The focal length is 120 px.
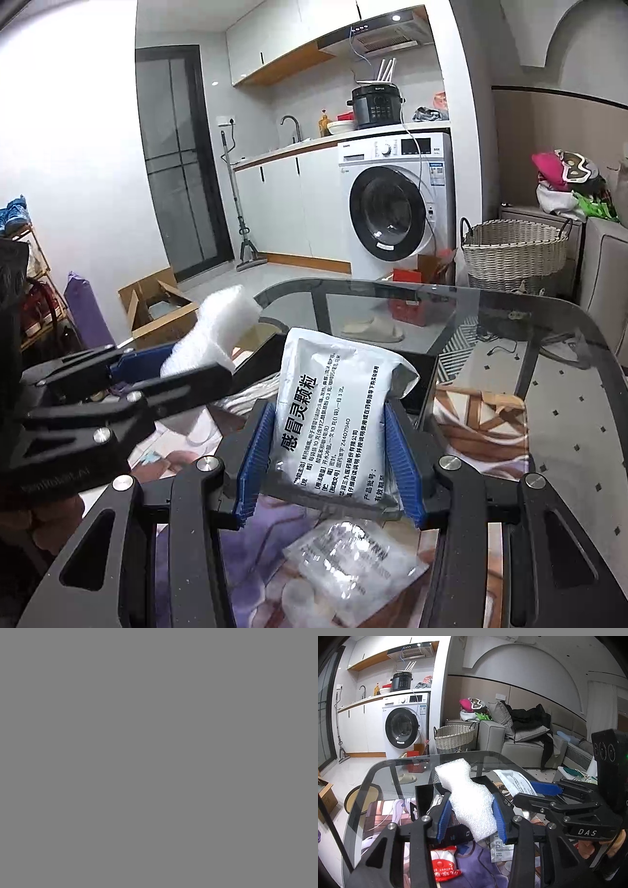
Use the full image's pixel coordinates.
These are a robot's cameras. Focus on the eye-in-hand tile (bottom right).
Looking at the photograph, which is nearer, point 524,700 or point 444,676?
point 444,676

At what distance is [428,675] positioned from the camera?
1.353 metres

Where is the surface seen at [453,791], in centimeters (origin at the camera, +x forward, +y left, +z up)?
(11.6, 1.9, -2.6)

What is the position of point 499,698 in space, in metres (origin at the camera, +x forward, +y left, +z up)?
(1.702, -0.442, 1.092)

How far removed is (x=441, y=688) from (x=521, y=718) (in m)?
1.017

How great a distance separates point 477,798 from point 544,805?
0.075 m

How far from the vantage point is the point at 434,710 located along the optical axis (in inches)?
47.18

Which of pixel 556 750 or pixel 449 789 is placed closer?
pixel 449 789

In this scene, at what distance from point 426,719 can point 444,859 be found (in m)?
1.343

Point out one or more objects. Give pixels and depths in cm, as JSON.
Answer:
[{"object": "white foam sheet", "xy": [467, 793], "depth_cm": 11.4}, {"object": "red-and-white packet", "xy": [444, 864], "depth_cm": 13.9}, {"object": "wicker basket", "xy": [453, 740], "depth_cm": 112.7}, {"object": "black box", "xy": [426, 800], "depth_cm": 24.9}, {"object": "white pouch", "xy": [500, 849], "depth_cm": 18.9}]

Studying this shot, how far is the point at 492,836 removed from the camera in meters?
0.221

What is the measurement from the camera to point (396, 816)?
22.6 cm

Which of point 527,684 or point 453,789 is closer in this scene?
point 453,789

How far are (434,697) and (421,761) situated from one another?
0.973m

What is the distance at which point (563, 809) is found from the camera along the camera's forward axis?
0.280 feet

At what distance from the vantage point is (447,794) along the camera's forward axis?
11.2 cm

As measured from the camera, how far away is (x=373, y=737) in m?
1.216

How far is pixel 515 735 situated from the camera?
1358 millimetres
